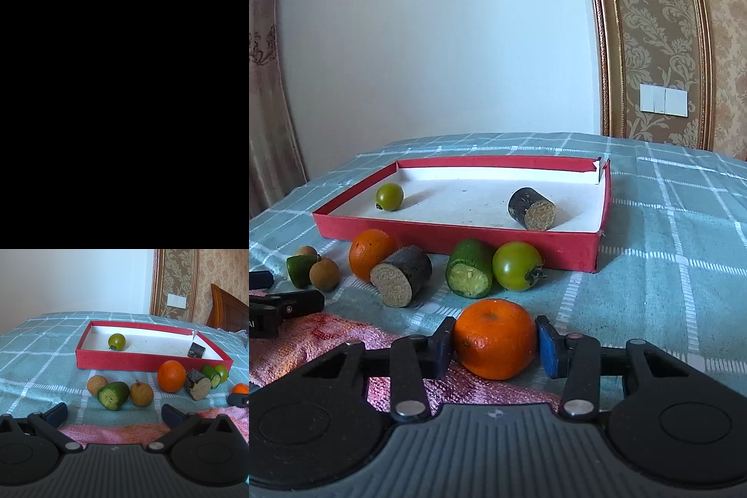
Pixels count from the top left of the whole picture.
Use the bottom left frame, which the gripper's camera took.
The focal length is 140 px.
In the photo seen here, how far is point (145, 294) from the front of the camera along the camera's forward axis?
84.6 centimetres

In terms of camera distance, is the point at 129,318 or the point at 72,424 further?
the point at 129,318

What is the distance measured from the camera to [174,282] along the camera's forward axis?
786 mm

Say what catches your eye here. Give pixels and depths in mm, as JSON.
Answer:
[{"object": "cut green fruit", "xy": [113, 395], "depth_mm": 145}]

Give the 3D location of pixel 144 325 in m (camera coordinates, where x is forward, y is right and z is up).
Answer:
(0.370, 0.054, 0.129)

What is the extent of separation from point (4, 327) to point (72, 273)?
581 mm

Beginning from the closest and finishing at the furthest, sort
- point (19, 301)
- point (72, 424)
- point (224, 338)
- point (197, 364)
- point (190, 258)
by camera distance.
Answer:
1. point (72, 424)
2. point (197, 364)
3. point (224, 338)
4. point (19, 301)
5. point (190, 258)

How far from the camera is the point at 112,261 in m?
0.69

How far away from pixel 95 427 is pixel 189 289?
43.83 inches

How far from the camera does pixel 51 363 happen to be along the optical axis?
0.23 meters

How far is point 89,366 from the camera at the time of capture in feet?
0.71

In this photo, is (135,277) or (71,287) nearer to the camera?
(71,287)

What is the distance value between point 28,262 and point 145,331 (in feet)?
2.82

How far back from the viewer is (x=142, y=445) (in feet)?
0.20

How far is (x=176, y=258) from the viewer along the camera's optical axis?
0.69m

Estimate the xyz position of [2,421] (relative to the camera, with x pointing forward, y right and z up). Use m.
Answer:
(0.063, -0.078, -0.032)

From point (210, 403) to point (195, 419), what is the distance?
117 millimetres

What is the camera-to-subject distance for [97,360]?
210 millimetres
